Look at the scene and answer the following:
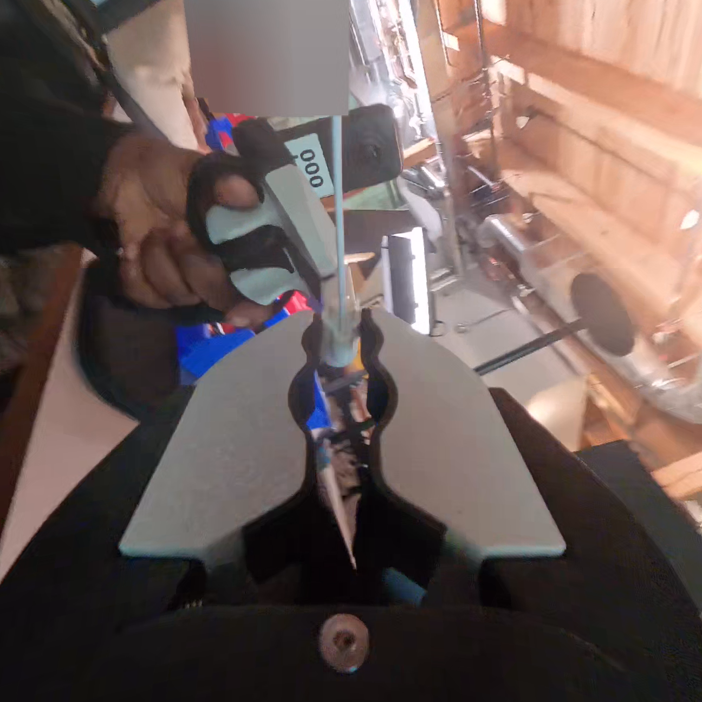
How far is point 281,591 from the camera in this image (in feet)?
0.503

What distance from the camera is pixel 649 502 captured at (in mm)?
782

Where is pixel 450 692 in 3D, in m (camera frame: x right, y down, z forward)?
(0.010, 0.036, 0.047)

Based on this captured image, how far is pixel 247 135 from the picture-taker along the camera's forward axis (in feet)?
0.630

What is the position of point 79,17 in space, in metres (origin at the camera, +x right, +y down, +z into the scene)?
(-0.276, -0.342, 0.432)

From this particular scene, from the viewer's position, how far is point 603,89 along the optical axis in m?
3.183

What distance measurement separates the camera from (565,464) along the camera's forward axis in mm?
79

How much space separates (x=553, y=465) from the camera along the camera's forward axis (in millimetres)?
78

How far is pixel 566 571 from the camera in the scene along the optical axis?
0.205ft

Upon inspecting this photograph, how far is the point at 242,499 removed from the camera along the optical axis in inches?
2.79

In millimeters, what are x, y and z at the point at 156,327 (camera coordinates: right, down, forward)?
(-215, -27, 477)

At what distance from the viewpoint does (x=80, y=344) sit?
369 millimetres
